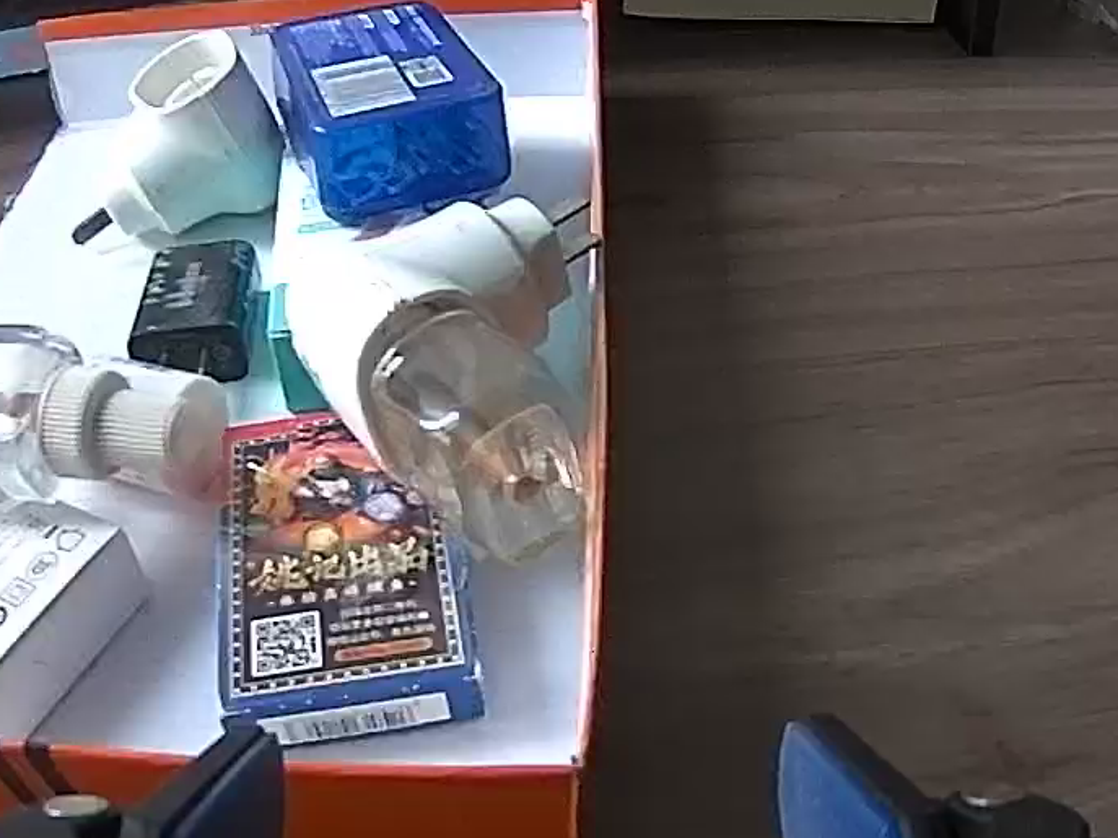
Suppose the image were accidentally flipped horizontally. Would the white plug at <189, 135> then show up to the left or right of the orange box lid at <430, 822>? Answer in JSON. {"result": "right"}
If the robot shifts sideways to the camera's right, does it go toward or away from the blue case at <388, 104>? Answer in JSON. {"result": "away from"}
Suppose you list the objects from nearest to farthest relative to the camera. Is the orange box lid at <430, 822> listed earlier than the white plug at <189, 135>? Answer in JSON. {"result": "yes"}
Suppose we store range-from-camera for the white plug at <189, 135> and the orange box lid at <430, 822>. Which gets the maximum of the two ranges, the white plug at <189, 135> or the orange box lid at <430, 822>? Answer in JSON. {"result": "the white plug"}
